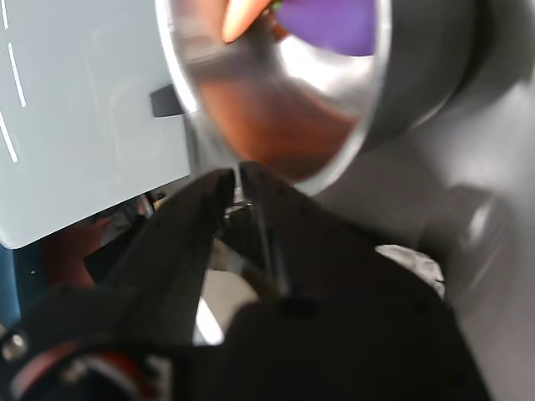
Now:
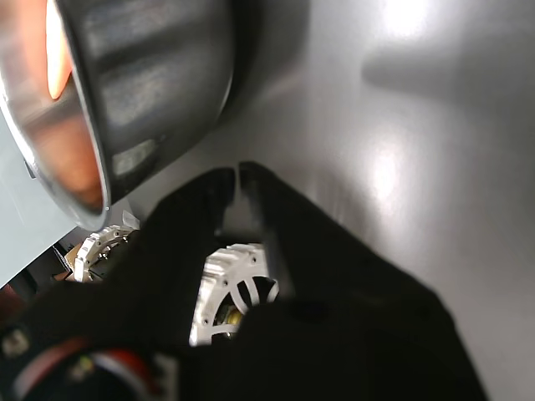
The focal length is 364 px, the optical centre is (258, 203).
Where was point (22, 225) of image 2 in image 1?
[125, 163]
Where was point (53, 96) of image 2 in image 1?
[226, 38]
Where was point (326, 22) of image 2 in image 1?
out of view
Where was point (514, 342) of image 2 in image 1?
out of view
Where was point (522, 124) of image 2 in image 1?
out of view
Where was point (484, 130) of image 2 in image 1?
out of view
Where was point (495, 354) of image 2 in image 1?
out of view
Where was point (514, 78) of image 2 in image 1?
out of view
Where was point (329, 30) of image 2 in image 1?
out of view
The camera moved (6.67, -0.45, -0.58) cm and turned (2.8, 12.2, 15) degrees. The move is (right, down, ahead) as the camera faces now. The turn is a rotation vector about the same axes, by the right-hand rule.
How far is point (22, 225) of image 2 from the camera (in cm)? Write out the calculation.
In image 1: (125, 163)
Lens distortion: too large to triangulate
Depth by eye ≈ 48.0 cm
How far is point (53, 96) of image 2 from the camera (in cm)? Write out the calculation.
In image 1: (226, 38)
Lens distortion: too large to triangulate
Depth by eye ≈ 25.3 cm
